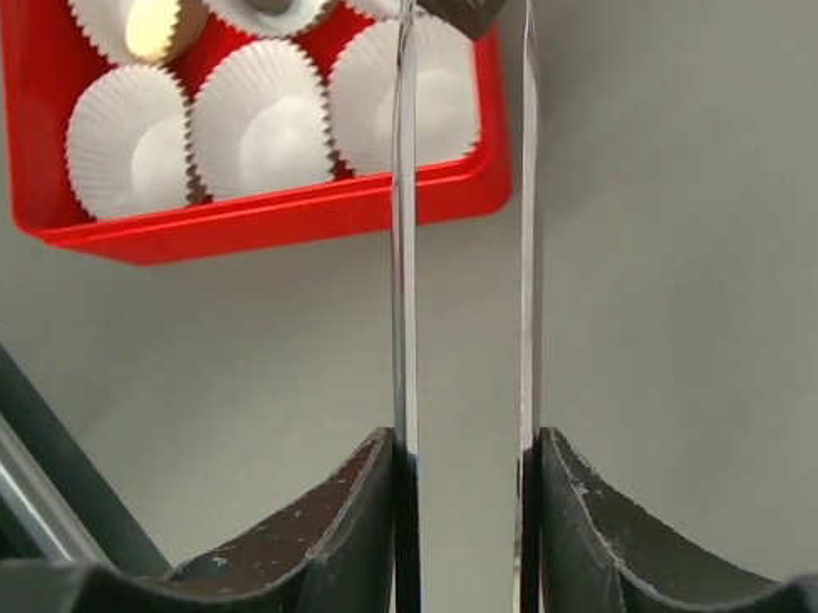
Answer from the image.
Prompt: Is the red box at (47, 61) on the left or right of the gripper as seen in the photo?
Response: left

